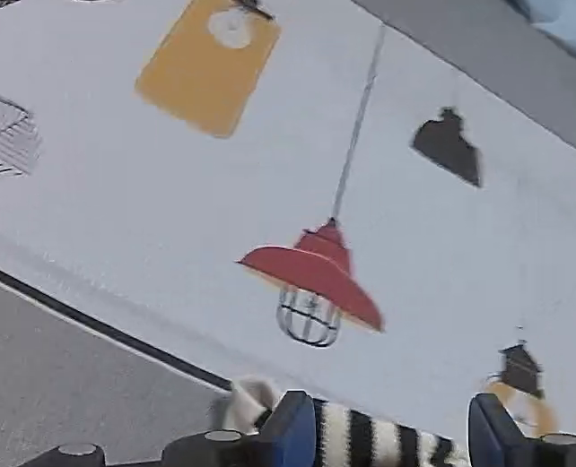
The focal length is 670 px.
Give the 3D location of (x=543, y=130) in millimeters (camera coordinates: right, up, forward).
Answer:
(208, 86, 519)

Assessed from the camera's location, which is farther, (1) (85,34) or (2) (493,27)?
(2) (493,27)

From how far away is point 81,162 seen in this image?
303mm

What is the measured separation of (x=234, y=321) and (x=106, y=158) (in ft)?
0.323

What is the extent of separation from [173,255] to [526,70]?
0.399 meters

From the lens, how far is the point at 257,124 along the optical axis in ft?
1.209

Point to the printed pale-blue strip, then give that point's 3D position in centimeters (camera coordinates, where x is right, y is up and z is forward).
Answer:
(237, 203), at (-2.6, 1.5, 33.5)

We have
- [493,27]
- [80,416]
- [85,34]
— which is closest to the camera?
[80,416]

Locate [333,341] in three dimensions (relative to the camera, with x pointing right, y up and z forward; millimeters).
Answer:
(21, -52, 317)

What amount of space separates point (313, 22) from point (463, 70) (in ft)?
0.452

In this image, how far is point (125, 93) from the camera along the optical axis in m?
0.336

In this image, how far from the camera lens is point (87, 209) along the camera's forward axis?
0.960 feet

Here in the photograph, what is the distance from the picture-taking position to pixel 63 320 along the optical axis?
0.859ft

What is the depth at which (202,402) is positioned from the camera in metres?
0.271

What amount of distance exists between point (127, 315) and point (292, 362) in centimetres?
7.8

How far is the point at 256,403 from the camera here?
27.0cm

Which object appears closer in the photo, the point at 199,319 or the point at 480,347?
the point at 199,319

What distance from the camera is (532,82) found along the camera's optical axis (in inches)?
21.92

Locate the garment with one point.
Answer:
[249,403]
